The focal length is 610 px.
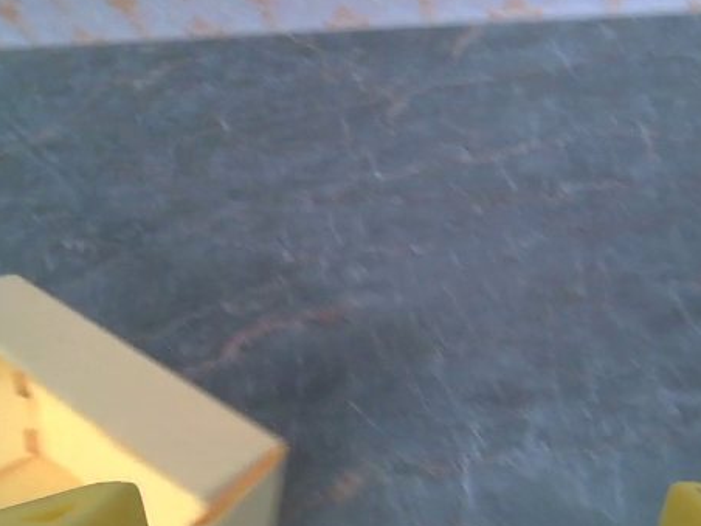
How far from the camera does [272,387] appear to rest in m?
0.35

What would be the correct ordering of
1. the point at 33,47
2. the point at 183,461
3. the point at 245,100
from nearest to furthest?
the point at 183,461
the point at 245,100
the point at 33,47

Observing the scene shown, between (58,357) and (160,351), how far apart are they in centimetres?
16.6

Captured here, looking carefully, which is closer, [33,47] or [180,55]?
[180,55]

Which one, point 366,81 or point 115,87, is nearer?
point 366,81

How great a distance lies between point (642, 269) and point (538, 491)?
13.1 cm

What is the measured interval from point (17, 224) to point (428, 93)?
0.33 metres

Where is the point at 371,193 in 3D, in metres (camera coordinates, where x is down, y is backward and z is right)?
(-0.045, -0.398, 0.014)

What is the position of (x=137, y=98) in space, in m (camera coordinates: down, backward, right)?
(-0.139, -0.533, -0.180)

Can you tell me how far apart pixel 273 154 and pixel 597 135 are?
0.730 feet

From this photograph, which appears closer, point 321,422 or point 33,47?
point 321,422

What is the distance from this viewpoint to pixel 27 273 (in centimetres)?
46.0

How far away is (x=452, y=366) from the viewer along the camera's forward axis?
12.58 inches

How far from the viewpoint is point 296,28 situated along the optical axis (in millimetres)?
518

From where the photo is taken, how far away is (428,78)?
439 mm

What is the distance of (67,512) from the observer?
0.08 metres

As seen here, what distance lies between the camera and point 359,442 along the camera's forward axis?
314mm

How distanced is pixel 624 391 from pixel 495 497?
0.08 meters

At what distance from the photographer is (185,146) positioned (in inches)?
18.91

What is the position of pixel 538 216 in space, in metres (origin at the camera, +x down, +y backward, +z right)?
(-0.027, -0.351, 0.111)

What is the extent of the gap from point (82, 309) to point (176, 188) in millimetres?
107

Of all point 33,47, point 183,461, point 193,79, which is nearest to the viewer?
point 183,461

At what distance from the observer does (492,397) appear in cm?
30.3
